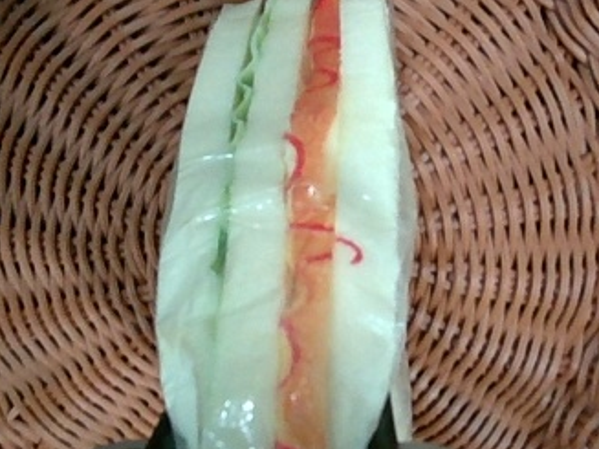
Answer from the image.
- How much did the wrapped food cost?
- I can't tell its price from the photo.
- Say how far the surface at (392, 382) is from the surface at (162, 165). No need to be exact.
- 11 cm
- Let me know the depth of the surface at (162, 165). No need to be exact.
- 22 cm
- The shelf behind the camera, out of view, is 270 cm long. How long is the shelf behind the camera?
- 270 cm
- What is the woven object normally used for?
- It is normally used for holding or carrying things.
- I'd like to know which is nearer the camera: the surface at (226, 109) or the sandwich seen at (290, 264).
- the sandwich seen at (290, 264)
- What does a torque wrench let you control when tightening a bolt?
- It lets you control how much turning force is applied to the bolt.
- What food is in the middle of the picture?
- Sandwich
